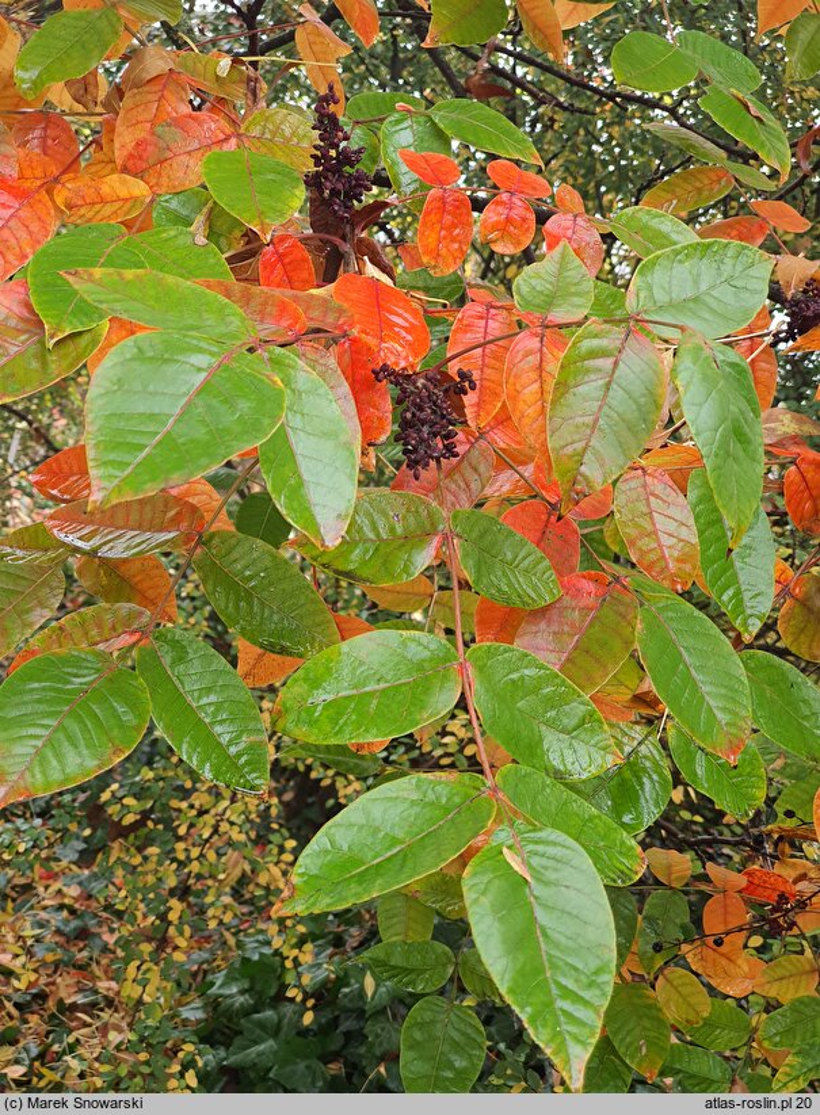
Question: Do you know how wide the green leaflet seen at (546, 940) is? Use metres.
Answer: 0.046

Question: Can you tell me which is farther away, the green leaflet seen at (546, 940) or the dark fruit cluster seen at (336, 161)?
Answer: dark fruit cluster

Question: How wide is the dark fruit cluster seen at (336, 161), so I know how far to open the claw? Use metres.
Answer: 0.031

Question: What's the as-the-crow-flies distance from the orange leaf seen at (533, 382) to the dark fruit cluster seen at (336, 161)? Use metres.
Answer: 0.166

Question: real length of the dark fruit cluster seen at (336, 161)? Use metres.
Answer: 0.070

